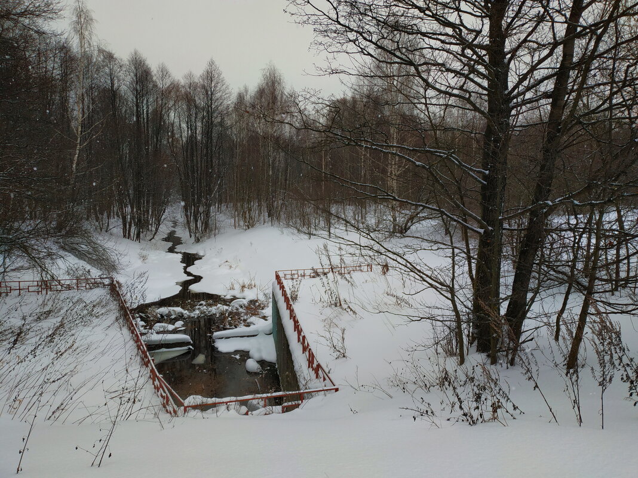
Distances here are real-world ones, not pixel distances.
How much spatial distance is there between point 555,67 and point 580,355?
402cm

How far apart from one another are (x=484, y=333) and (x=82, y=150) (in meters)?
27.6

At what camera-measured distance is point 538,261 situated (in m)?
5.27

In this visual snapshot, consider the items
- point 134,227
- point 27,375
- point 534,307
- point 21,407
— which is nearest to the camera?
point 21,407

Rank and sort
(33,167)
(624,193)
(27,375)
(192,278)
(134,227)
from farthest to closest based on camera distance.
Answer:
1. (134,227)
2. (192,278)
3. (33,167)
4. (27,375)
5. (624,193)

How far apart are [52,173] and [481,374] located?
15.3m

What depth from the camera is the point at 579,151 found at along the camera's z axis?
16.8ft

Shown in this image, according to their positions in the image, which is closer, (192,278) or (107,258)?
(107,258)

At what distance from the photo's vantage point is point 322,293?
12.4 metres

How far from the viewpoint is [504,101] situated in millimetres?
4805

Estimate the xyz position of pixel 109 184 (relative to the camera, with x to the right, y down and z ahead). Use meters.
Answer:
(-15.63, -4.10, 25.84)

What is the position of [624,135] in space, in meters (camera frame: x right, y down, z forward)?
(4.00, -1.35, 4.54)

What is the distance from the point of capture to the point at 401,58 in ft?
15.6

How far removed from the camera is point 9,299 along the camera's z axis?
42.5 ft

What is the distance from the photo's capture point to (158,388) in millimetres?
6812

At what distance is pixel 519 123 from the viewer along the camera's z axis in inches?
224

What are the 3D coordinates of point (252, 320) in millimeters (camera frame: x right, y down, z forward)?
(-2806, 3448, 14586)

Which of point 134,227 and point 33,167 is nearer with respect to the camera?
point 33,167

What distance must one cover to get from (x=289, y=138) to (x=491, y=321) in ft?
15.8

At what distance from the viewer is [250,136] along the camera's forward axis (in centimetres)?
3050

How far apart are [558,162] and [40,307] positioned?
50.4 feet

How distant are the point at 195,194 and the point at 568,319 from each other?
2836 centimetres

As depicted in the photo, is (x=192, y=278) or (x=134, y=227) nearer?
(x=192, y=278)
